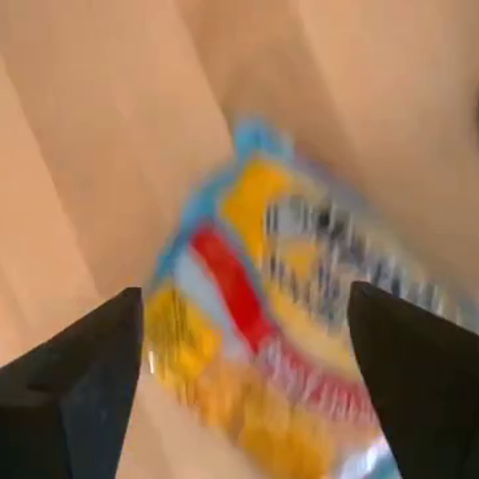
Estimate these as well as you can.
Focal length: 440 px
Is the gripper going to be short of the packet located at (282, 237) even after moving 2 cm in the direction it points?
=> Yep.
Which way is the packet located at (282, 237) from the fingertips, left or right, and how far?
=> My estimate is 2.0 cm to the right.
